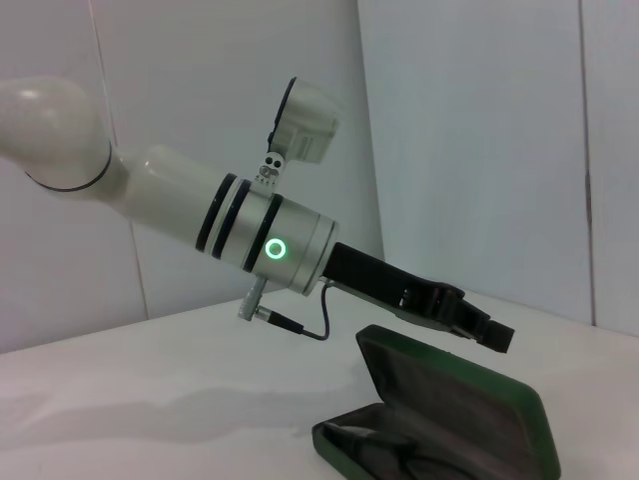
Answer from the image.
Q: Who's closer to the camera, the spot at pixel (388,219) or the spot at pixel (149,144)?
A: the spot at pixel (149,144)
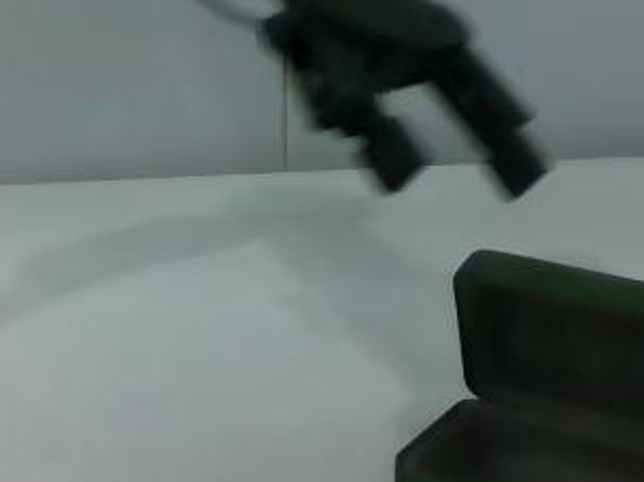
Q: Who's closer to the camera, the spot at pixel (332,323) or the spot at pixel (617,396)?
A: the spot at pixel (617,396)
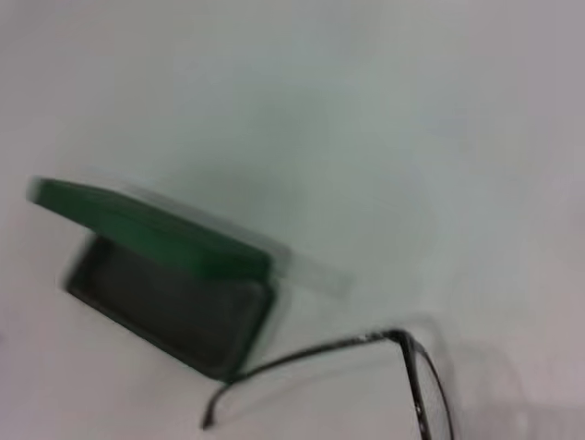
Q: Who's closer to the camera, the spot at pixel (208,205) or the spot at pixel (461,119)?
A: the spot at pixel (461,119)
